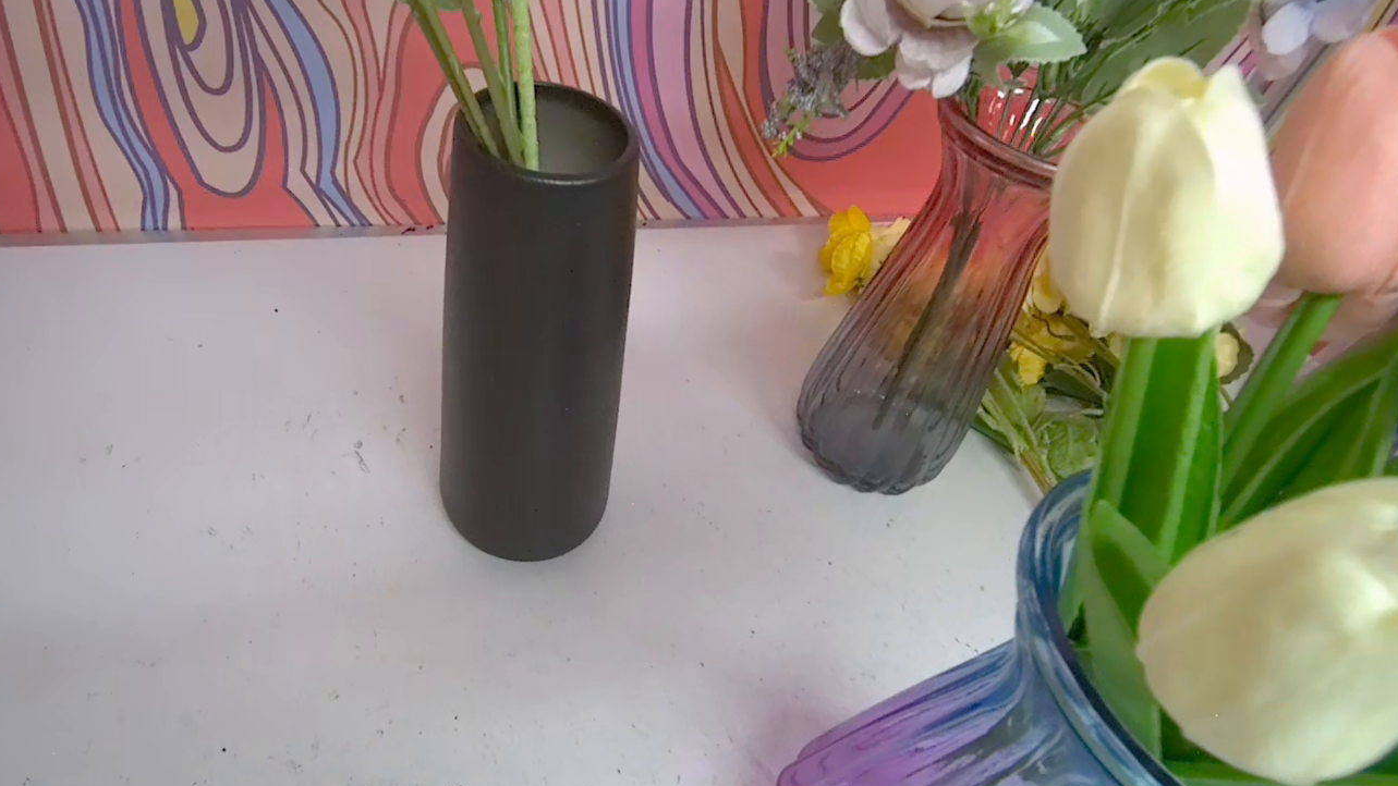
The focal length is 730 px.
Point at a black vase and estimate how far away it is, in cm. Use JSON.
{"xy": [538, 229], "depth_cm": 26.4}
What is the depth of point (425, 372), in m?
0.483
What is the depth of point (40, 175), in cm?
50.8
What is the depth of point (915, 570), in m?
0.441
